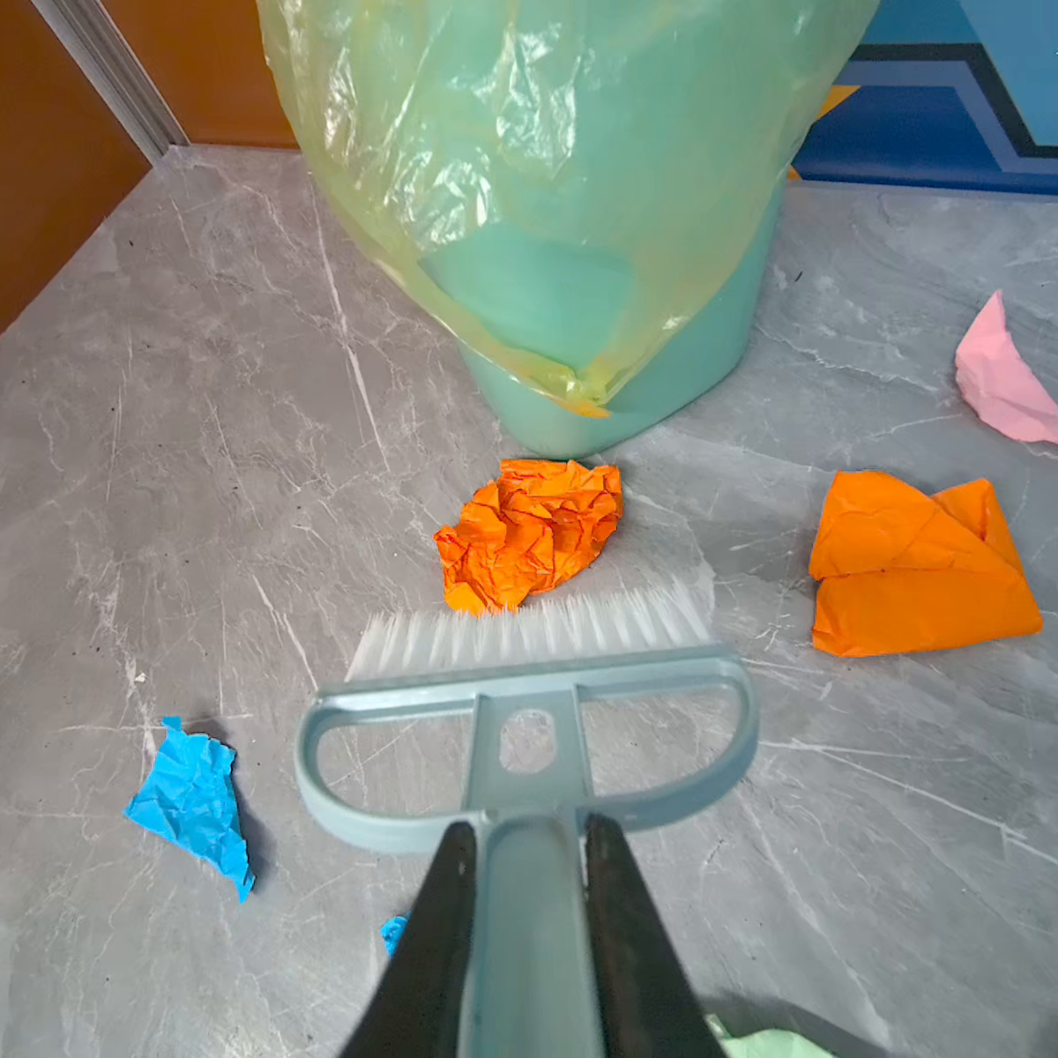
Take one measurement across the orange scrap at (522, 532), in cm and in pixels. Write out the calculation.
Real size ≈ 11.4 cm
Opposite edges: (437, 545), (618, 519)
Size in the image = √((618 - 437)² + (545 - 519)²) = 183 px
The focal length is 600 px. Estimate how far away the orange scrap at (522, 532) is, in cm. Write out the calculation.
Distance = focal length × real size / size in the image = 600 × 11.4 / 183 = 37.4 cm
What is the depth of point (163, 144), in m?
0.75
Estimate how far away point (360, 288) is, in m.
0.53
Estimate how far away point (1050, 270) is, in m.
0.40
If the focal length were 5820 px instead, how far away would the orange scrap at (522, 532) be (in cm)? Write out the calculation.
Distance = focal length × real size / size in the image = 5820 × 11.4 / 183 = 362.6 cm
